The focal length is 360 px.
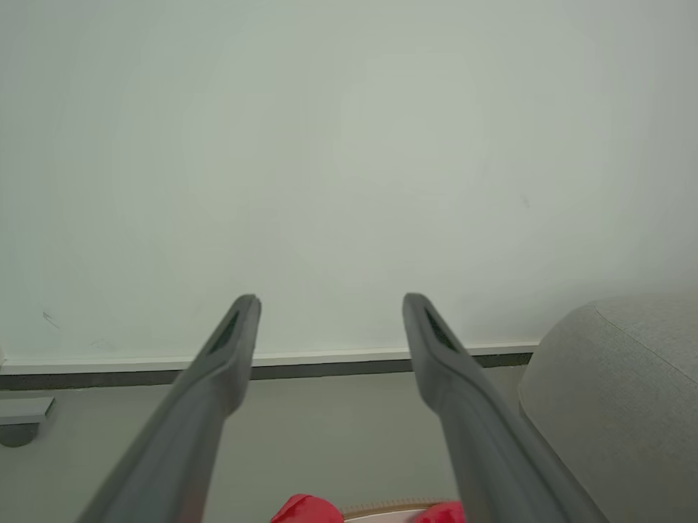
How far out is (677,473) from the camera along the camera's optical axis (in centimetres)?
39.7

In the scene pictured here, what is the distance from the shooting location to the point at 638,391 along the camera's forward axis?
0.458 meters

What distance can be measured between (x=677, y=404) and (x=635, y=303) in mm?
174

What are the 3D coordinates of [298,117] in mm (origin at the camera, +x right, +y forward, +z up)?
(-79, 560, 226)

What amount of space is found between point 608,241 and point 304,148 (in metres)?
0.700

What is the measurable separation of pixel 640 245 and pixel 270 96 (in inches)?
33.97

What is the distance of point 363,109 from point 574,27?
0.370m

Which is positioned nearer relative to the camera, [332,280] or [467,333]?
[332,280]

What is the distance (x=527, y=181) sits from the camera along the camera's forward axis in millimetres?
700

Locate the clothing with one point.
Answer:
[308,508]

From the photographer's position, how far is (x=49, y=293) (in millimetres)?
580

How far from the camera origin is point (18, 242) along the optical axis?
1.751 feet

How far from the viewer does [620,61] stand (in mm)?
634

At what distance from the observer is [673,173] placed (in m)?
0.764

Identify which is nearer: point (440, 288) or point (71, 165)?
point (71, 165)

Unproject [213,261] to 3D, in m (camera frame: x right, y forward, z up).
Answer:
(-0.245, 0.627, 0.000)

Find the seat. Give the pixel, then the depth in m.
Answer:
(656,399), 0.437 m

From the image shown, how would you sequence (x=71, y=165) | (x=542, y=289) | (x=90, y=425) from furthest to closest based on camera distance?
(x=542, y=289) → (x=90, y=425) → (x=71, y=165)

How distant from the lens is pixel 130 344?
0.659 metres
